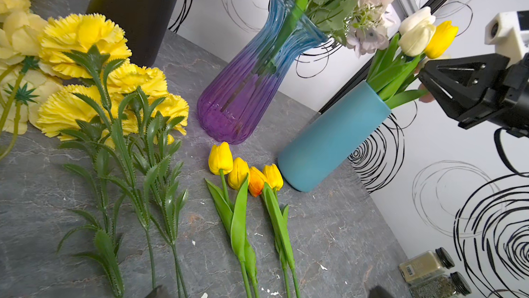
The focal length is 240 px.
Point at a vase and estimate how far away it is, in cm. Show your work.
Position in the image: (235, 98)
Edges: (205, 130), (301, 11)
Apparent size = sqrt((301 - 205)**2 + (130 - 11)**2) = 153 px
Real size ~ 21.5 cm
Depth = focal length * real size / apparent size = 240 * 21.5 / 153 = 33.7 cm
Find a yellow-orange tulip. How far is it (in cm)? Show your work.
Position in the image: (238, 175)
Edges: (233, 188), (244, 160)
Apparent size = sqrt((244 - 233)**2 + (188 - 160)**2) = 30 px
Real size ~ 4.2 cm
Depth = focal length * real size / apparent size = 240 * 4.2 / 30 = 33.6 cm
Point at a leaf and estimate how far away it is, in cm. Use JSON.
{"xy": [87, 226], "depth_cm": 20.3}
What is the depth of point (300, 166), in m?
0.447
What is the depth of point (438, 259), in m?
0.529
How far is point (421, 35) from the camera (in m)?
0.309
